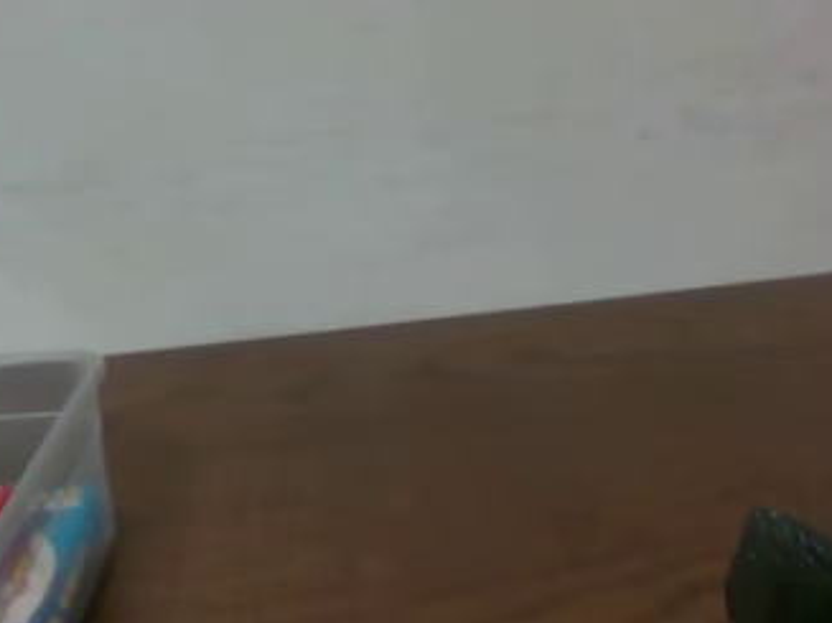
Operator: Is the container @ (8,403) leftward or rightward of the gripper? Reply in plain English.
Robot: For the container, it's left.
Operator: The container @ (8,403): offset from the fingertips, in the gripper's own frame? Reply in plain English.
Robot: Move 161mm left, 166mm down and 282mm forward.
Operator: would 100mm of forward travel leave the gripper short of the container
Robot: yep
